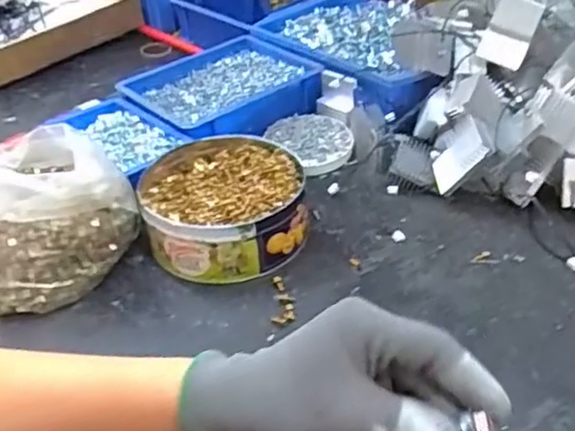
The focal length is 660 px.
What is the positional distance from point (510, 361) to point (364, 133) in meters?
0.327

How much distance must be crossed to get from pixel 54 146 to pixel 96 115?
12.4 cm

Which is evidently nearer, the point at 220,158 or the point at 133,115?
the point at 220,158

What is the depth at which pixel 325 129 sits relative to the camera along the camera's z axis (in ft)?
2.431

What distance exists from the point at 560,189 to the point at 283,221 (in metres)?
0.266

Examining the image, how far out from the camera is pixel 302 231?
60.1 cm

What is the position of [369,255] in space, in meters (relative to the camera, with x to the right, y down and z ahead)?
(0.075, 0.037, 0.597)

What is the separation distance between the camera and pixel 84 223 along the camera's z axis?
0.555 meters

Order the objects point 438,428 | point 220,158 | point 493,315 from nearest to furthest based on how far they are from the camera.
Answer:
point 438,428 → point 493,315 → point 220,158

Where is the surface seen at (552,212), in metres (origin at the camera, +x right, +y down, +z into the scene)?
(0.253, -0.003, 0.616)

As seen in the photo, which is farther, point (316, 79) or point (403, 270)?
point (316, 79)

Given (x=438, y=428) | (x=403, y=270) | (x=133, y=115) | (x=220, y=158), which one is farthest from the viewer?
(x=133, y=115)

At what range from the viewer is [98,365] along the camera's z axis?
36.7 centimetres

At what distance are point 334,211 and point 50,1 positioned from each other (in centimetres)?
70.1

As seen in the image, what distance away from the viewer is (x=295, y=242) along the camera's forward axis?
0.594 metres

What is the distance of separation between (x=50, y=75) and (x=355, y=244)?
54.9 centimetres

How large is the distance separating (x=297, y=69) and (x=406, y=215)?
24.4 cm

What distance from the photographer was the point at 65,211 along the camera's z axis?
1.778 ft

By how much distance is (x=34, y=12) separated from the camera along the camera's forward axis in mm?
1052

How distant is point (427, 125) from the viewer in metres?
0.704

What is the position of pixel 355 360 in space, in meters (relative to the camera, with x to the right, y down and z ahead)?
(0.032, 0.068, 0.304)

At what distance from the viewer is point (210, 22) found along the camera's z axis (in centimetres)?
97.3

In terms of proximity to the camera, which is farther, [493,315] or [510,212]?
[510,212]
